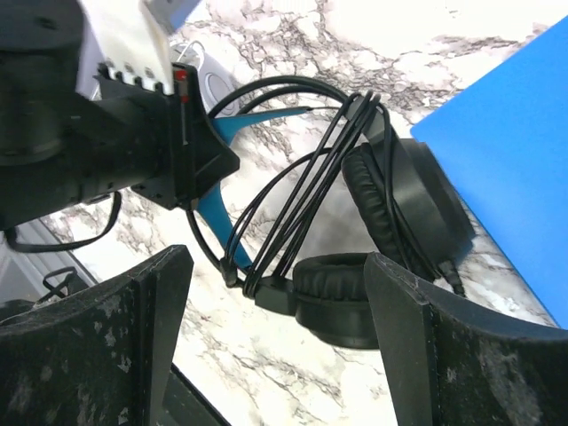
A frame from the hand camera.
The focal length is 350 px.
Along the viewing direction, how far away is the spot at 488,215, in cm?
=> 29.1 cm.
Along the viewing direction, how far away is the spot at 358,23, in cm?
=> 36.3 cm.
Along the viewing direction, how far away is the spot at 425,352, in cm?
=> 8.1 cm.
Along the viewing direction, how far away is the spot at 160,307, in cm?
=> 11.4 cm.
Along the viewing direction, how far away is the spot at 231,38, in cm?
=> 43.4 cm.
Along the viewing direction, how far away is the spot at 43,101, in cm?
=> 13.2 cm.
